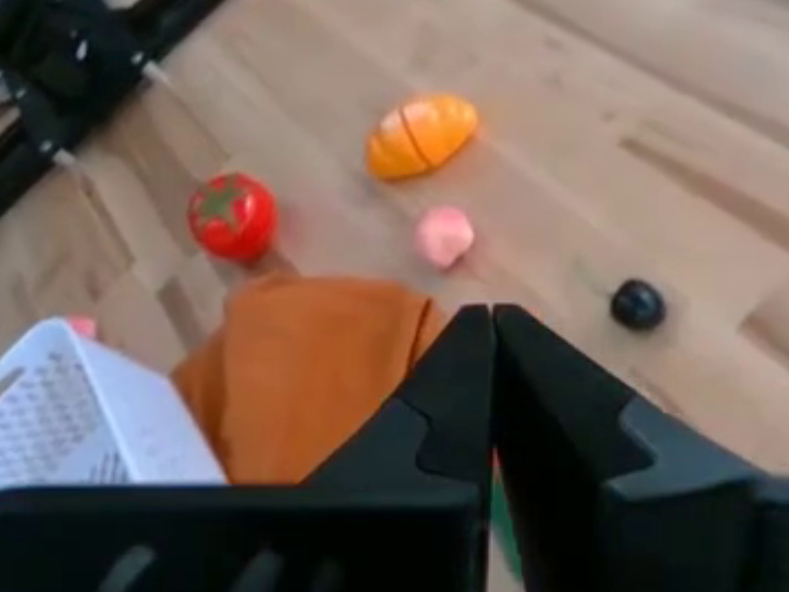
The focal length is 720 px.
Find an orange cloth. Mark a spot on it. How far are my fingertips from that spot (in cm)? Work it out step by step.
Where the fingertips would meet: at (499, 331), depth ~ 10.9 cm
Orange cloth: at (310, 354), depth ~ 38.6 cm
Forward = object depth - fingertip depth = 38.6 - 10.9 = 27.7 cm
Right of the fingertips ~ -7.5 cm
Down from the fingertips ~ 5.9 cm
Straight-line distance = sqrt(forward**2 + right**2 + down**2) = sqrt(27.7**2 + (-7.5)**2 + 5.9**2) = 29.3 cm
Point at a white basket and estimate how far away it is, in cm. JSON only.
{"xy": [69, 418], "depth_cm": 41.0}
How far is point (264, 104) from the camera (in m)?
0.544
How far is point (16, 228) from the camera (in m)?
0.606
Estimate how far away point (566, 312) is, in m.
0.356
